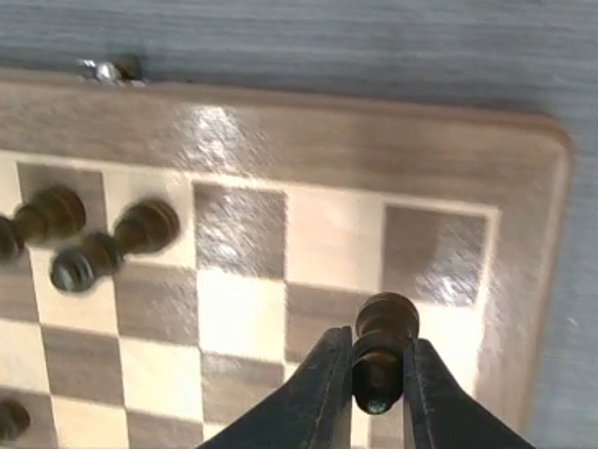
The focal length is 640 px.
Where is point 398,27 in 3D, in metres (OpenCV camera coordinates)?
(0.031, -0.060, 0.199)

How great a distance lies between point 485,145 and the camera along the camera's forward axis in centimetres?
17.7

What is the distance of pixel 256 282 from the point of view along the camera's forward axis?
0.695 feet

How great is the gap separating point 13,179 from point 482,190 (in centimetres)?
15.3

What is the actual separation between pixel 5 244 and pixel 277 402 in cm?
12.3

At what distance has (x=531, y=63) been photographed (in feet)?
0.623

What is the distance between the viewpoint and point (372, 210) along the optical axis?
193 mm

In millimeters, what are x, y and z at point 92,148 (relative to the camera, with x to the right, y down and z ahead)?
(-64, -24, 214)

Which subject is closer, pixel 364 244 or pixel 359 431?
pixel 364 244

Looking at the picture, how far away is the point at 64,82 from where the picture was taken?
0.214 meters

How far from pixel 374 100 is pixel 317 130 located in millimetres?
27

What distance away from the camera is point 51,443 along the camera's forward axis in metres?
0.260

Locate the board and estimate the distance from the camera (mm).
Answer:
(353,123), 187 mm

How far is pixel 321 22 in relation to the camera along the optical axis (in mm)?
205

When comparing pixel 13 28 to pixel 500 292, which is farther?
pixel 13 28

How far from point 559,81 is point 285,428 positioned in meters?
0.148

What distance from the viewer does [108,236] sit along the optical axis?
186mm
